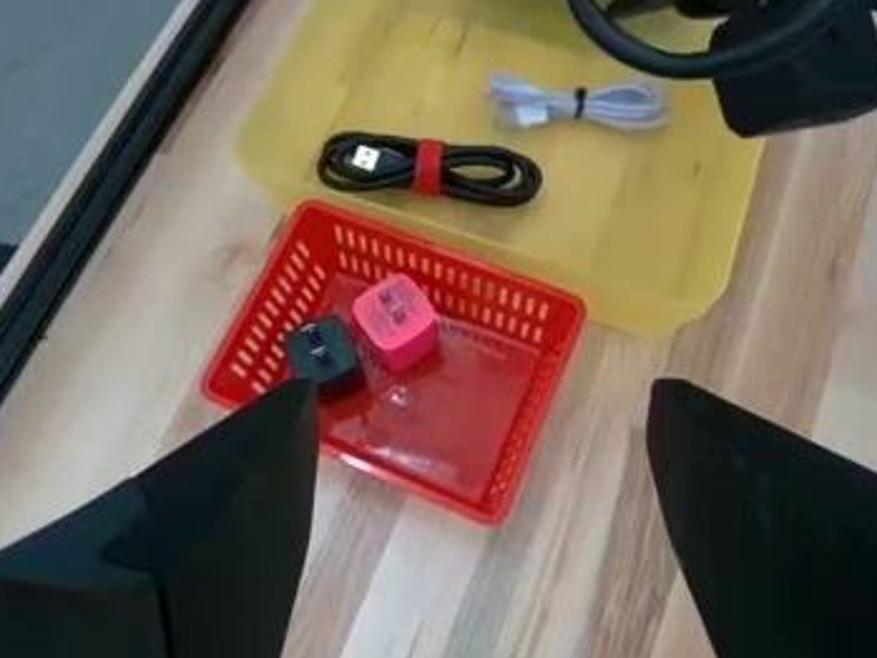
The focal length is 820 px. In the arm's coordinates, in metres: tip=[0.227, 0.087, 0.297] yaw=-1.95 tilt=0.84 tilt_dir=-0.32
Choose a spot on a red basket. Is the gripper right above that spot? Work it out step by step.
Red basket: at (441, 423)
Going straight down, the gripper lands at: (482, 624)
Gap right in the image ≈ -0.018 m
Gap up in the image ≈ 0.095 m
Image right, in the arm's axes = (cos(yaw), sin(yaw)) = (cos(-1.95), sin(-1.95)) = (-0.370, -0.929)
Image up, in the arm's axes = (-sin(yaw), cos(yaw)) = (0.929, -0.370)
Move = gap right * image right + gap up * image up = -0.018 * (-0.370, -0.929) + 0.095 * (0.929, -0.370) = (0.095, -0.018) m
New position = tip + move = (0.227, 0.087) + (0.095, -0.018) = (0.322, 0.069) m
Length of the move = sqrt(0.095^2 + (-0.018)^2) = 0.097 m
Lined up (within 0.02 m)? 0.097 >= 0.02, so no
